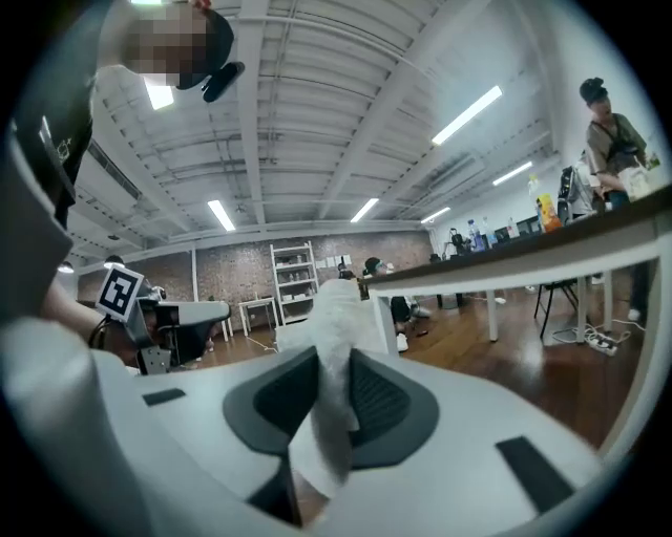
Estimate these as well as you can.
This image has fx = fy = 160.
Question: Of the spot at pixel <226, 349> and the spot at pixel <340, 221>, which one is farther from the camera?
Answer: the spot at pixel <340, 221>

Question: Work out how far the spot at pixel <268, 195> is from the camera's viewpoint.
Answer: roughly 3.26 metres

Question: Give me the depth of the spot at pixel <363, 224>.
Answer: roughly 5.12 metres

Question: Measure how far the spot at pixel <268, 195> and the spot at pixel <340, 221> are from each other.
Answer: roughly 2.05 metres

